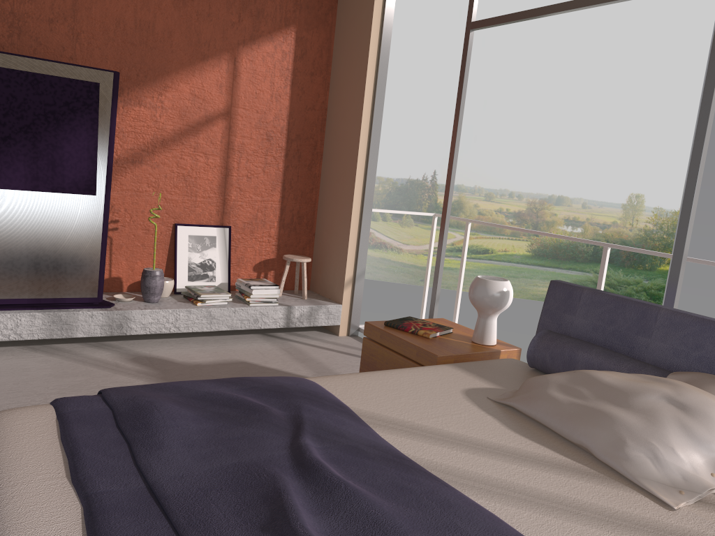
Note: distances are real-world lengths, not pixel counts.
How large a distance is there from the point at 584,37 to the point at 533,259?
752 centimetres

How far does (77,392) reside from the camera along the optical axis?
11.2 ft

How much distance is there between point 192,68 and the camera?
15.5ft

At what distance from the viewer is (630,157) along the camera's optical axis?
20661 millimetres

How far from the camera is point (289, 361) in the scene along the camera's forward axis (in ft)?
14.4

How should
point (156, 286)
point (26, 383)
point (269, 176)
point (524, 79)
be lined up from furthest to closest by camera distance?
point (524, 79) → point (269, 176) → point (156, 286) → point (26, 383)

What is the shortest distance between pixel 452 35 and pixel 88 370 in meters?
19.7

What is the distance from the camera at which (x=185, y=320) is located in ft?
14.6

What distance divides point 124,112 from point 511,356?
10.7ft

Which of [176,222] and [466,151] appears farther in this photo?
[466,151]

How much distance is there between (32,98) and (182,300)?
5.56 feet

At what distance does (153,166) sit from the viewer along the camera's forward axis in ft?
15.4

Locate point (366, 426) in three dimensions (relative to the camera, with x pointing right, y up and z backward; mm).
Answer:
(30, -499, -1947)

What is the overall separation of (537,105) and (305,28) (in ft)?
56.7

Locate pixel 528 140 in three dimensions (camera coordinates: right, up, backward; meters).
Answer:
(5.79, 4.32, -21.00)

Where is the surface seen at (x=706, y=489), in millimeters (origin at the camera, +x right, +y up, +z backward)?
(966, -614, -1714)

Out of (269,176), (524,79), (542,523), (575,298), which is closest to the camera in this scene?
(542,523)

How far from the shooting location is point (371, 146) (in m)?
4.99

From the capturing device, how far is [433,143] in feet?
70.2

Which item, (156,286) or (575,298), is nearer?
(575,298)

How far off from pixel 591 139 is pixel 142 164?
748 inches

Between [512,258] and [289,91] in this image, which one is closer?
[289,91]

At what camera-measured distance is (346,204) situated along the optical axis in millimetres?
5113
